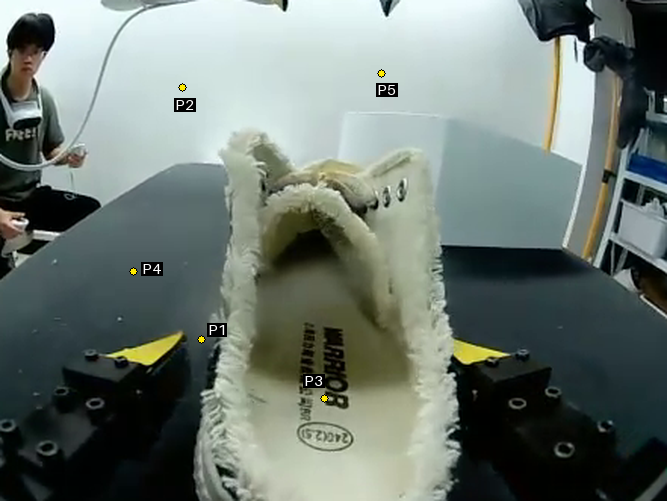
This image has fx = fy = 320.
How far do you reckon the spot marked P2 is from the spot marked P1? 150.3 cm.
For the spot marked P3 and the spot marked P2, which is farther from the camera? The spot marked P2.
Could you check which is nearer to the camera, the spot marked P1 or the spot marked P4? The spot marked P1.
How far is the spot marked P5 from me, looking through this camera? 133.0 cm.
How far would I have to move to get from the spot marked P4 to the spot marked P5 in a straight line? 147.0 cm.
